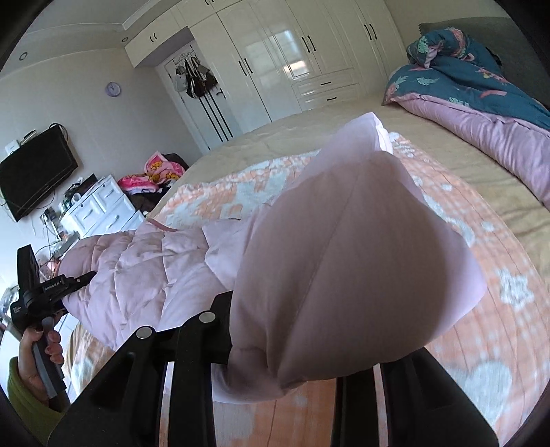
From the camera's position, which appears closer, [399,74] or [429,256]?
[429,256]

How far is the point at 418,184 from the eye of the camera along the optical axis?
358mm

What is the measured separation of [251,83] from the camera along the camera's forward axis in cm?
211.7

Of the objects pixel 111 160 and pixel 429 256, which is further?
pixel 111 160

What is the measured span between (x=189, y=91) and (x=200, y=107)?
0.34m

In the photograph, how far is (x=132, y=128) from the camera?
193.9 centimetres

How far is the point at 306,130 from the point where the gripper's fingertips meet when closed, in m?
1.02

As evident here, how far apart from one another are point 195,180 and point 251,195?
579 mm

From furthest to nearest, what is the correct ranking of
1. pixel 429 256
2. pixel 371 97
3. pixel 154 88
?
1. pixel 154 88
2. pixel 371 97
3. pixel 429 256

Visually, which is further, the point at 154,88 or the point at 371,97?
the point at 154,88

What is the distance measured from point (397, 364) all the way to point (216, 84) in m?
3.36

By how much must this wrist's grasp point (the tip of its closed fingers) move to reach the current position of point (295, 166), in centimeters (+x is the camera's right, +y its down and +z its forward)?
(6.6, -22.0, 50.5)

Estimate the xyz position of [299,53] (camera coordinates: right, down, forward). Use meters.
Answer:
(0.290, -1.991, 1.821)

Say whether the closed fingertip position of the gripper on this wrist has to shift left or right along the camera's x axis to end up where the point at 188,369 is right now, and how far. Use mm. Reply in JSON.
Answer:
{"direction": "left", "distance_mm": 27}

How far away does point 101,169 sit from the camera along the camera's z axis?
1501mm

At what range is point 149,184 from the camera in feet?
5.50

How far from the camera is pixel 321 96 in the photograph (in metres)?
2.14

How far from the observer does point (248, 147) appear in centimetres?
115.4

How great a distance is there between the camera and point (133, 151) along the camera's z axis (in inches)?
76.39

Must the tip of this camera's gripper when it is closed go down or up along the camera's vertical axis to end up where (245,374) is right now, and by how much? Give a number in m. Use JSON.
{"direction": "down", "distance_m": 0.020}

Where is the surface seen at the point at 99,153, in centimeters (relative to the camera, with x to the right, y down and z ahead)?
(-175.0, -73.0, 147.6)

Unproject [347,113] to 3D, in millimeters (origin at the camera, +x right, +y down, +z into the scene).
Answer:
(417, -641, 1028)

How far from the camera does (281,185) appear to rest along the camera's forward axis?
59.3 cm

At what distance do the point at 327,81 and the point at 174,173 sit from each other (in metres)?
2.07

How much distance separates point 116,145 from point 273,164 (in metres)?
2.09

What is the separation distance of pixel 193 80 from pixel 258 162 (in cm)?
274.8

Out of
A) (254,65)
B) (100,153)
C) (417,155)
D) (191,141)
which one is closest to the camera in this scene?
(417,155)
